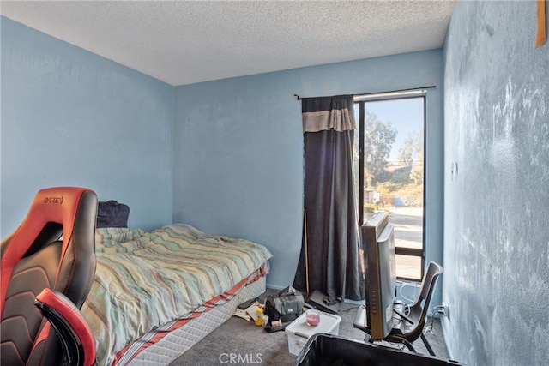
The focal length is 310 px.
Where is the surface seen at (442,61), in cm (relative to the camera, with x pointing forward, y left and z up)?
(292, -158, 115)

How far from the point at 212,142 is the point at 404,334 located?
3105 mm

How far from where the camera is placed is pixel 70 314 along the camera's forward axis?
94cm

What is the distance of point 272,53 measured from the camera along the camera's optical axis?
10.3 feet

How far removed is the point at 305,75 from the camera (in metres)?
3.50

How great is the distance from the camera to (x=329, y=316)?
250 cm

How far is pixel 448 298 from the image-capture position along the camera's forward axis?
241cm

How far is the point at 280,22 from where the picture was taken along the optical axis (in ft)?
8.27

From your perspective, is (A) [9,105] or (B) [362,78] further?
(B) [362,78]

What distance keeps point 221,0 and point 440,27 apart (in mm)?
1797

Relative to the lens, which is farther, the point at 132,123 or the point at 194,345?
the point at 132,123

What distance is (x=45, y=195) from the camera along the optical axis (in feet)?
4.25

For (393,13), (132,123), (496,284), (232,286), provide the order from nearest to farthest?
(496,284) → (393,13) → (232,286) → (132,123)

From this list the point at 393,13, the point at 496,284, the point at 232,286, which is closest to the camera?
the point at 496,284

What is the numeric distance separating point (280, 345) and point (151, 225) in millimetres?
2333

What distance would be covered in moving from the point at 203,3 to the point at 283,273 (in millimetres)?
2802

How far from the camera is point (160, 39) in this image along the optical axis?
111 inches

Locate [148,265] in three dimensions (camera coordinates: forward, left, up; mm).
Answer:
(2512, 1018, -667)

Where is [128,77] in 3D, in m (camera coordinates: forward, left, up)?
(3.56, 1.68, 1.21)

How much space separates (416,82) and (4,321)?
3.38 metres

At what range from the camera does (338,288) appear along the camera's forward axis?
127 inches

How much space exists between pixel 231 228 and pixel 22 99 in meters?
2.40

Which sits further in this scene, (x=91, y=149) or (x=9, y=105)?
(x=91, y=149)
